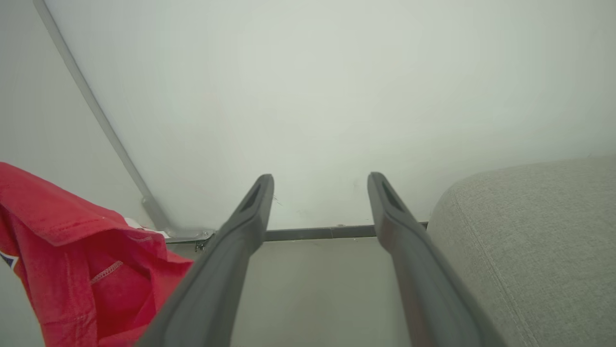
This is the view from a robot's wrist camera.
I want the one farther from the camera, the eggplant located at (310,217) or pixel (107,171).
I can't answer that: there isn't an eggplant in the photo.
From the camera's viewpoint, is pixel (189,286) closer in than pixel (339,106)?
Yep.
